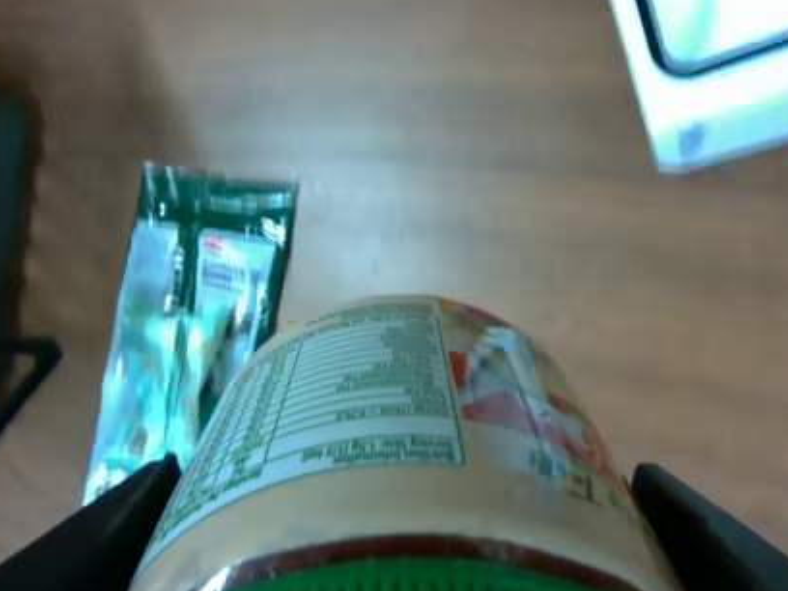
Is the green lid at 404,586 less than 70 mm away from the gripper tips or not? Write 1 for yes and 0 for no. 1
